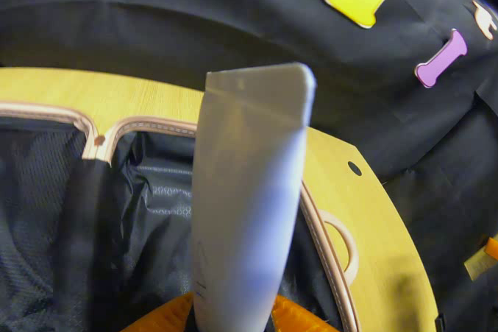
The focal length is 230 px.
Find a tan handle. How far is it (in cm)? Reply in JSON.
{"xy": [338, 225], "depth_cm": 36.5}
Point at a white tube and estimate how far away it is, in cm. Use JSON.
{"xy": [256, 98], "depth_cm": 5.5}
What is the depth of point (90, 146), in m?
0.160
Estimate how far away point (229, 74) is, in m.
0.059
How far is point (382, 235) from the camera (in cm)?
43.1
